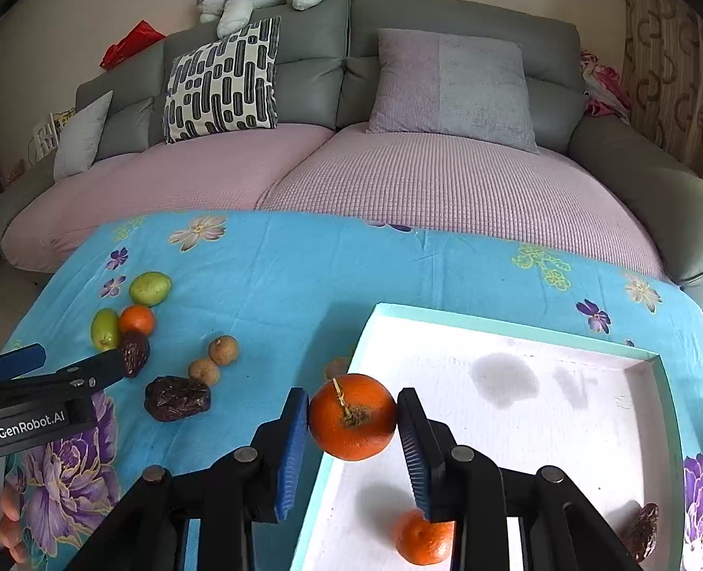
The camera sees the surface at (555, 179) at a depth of 48.1 cm.
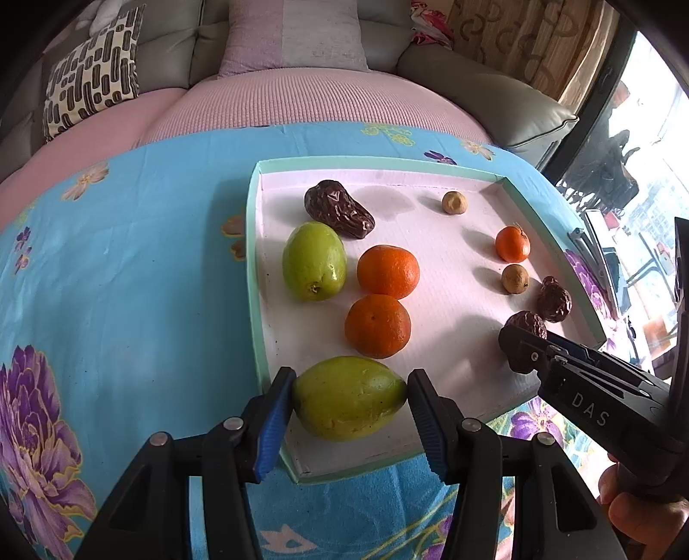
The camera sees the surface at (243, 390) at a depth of 13.4 cm.
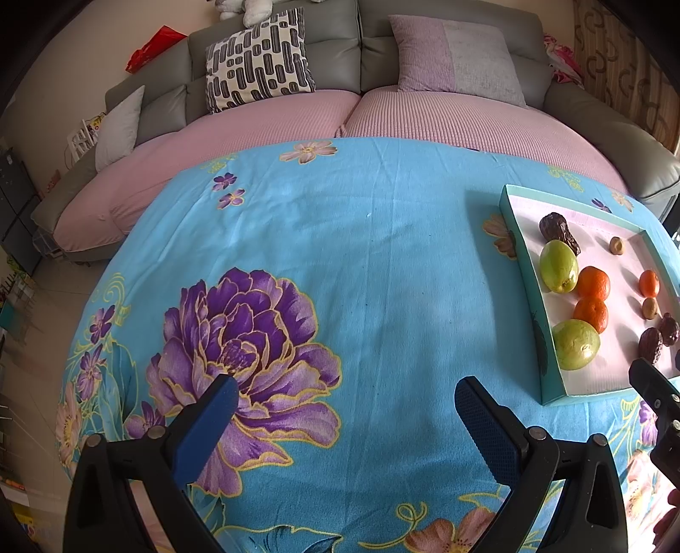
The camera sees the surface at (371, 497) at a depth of 12.5 cm.
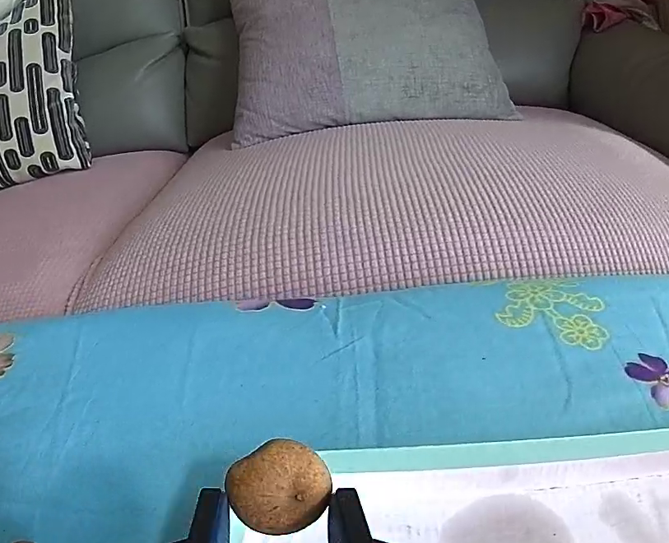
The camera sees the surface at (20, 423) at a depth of 27.1 cm.
